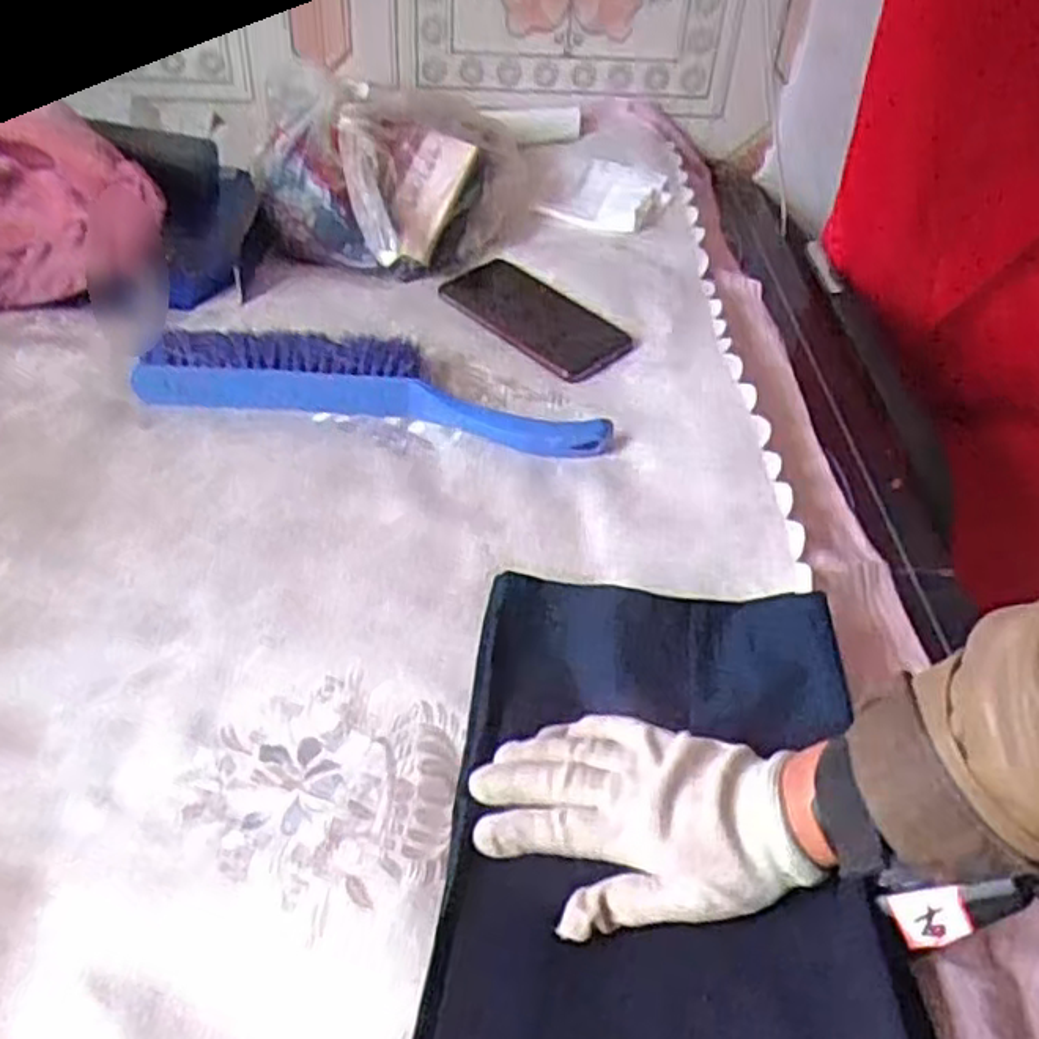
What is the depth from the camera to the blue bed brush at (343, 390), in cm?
71.8
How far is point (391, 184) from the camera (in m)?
0.82
